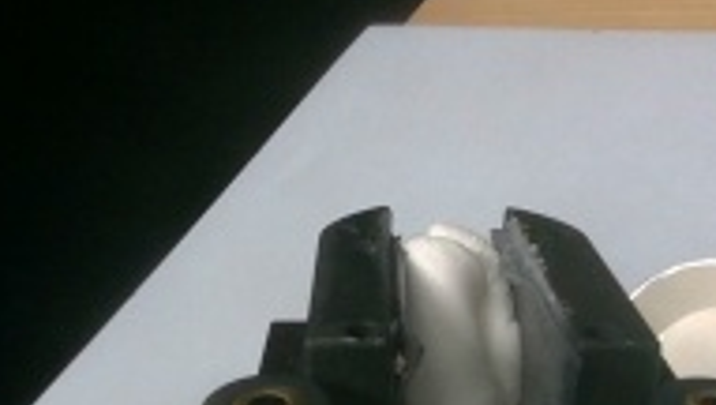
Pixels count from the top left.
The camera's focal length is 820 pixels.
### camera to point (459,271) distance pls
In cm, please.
9 centimetres

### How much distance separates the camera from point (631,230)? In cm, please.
32 centimetres

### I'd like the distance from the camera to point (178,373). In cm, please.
43 centimetres

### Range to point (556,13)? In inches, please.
20 inches

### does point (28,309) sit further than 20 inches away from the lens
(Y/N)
Y

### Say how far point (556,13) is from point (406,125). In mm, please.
121 millimetres

